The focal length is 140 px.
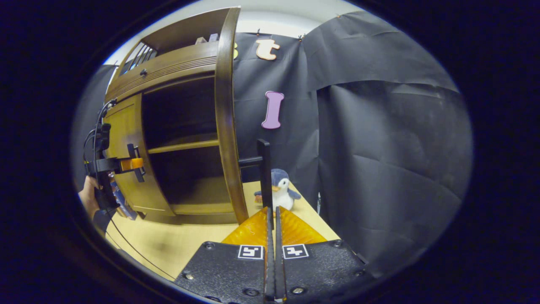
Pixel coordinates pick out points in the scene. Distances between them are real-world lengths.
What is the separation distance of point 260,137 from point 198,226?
0.654 meters

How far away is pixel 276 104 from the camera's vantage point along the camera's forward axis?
2.561ft

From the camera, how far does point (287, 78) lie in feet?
2.459

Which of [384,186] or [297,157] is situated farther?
[297,157]

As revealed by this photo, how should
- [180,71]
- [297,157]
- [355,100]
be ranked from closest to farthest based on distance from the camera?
[180,71]
[355,100]
[297,157]

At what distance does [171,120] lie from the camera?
0.417 metres

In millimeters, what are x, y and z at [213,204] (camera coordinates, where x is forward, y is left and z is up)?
(400, 194, -188)

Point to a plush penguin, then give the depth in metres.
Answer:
(280, 190), 0.403 metres

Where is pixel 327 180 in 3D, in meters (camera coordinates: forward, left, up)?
(0.785, -0.356, -0.176)

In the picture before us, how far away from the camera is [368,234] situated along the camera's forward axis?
14.51 inches

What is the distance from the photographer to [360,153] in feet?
1.471

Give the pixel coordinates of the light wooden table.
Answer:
(168, 245)

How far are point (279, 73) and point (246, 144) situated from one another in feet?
1.866

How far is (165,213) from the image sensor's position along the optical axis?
0.976 ft

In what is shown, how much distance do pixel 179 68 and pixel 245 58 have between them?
0.653 metres

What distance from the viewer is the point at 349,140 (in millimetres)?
500

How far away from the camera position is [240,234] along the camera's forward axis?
0.272 feet

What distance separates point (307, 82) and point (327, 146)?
0.510 metres

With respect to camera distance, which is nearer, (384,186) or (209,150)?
(384,186)
